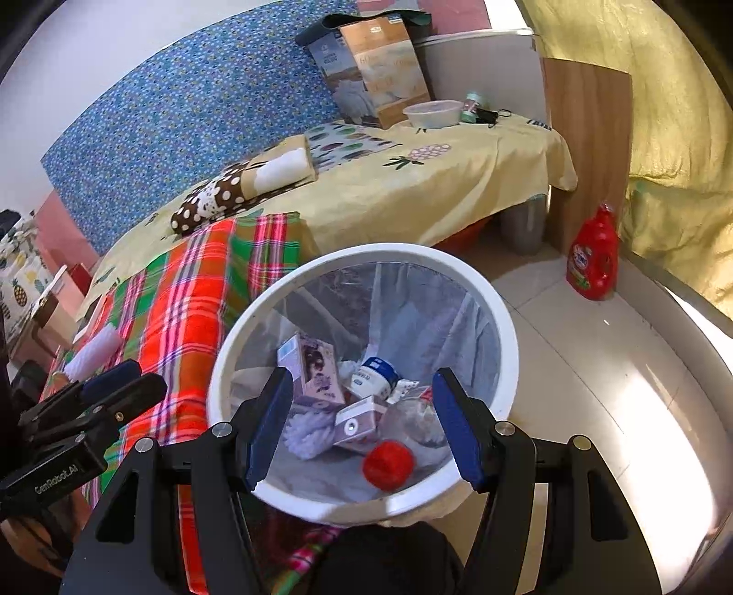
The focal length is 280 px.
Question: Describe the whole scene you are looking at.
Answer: You are in a bedroom, with your gripper over a white-rimmed bin that is lined with a bag and holds small boxes, containers and other items. Behind it is a bed with a yellow sheet, a plaid cloth and a blue patterned headboard. To the right are a tiled floor, a red bottle and a yellow curtain.

Question: For the log: distance between the white jar at (373, 378) and the white trash bin at (499, 321) in mm? Format: JSON
Answer: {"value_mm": 165}

Question: Is the distance from the camera to the white trash bin at (499, 321) greater than the distance to the white jar at (373, 378)? Format: JSON
Answer: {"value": false}

Question: Is the spot at (530, 455) at a shallower depth than the spot at (404, 179)? Format: JSON
Answer: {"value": true}

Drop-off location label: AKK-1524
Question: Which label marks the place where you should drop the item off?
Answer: The drop-off location is labelled AKK-1524.

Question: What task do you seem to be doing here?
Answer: Putting items into a trash bin

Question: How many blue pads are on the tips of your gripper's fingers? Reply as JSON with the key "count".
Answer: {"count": 2}

Question: Distance to the spot at (144, 223) exceeds distance to the red cap at (388, 465) by how much in mm? Format: JSON
Answer: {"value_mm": 974}

